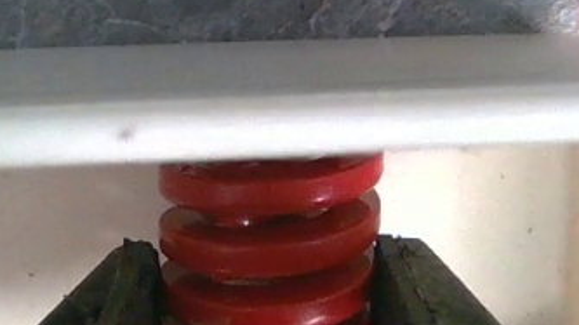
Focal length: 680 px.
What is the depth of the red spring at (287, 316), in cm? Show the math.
True size ≈ 2.5 cm
Edges: (171, 315), (368, 317)
Apparent size = √((368 - 171)² + (317 - 315)²) = 197 px
Depth = focal length × true size / apparent size = 680 × 2.5 / 197 = 8.6 cm
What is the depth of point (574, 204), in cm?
10.7
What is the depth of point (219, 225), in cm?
8.4
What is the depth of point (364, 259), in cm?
8.7
